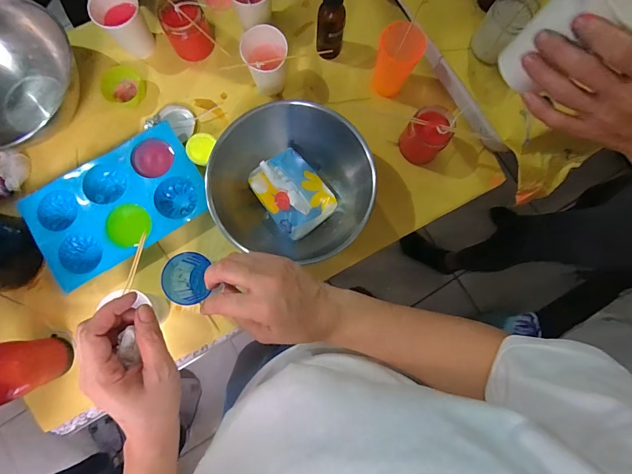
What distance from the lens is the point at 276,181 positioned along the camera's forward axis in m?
0.521

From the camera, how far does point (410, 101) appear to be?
0.588 meters

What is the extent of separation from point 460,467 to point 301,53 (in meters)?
0.611

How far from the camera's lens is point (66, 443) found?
1.208 metres

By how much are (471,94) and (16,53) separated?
0.727m

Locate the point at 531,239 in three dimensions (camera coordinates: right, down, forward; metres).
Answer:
(0.519, 0.006, 0.832)

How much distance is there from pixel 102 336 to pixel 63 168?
432 millimetres

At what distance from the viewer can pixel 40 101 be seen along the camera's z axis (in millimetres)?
596

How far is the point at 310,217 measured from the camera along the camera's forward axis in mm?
516

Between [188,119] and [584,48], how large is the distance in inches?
20.57

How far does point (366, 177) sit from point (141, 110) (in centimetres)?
39.3

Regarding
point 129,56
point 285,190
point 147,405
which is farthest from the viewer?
point 129,56

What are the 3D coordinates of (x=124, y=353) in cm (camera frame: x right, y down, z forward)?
(-17.0, 10.4, 30.8)

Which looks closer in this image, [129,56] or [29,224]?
[29,224]

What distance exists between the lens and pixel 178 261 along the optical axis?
48.4 cm

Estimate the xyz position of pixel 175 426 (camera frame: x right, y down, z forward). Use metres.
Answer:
(-0.128, 0.173, 0.314)

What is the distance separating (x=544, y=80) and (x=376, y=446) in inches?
11.79

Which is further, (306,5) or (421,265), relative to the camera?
(421,265)

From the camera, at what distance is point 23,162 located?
0.563 meters

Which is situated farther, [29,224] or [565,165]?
[565,165]

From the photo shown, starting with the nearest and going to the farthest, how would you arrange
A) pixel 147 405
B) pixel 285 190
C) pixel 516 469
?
pixel 516 469 < pixel 147 405 < pixel 285 190

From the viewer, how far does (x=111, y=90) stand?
571 millimetres

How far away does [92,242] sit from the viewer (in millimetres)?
553
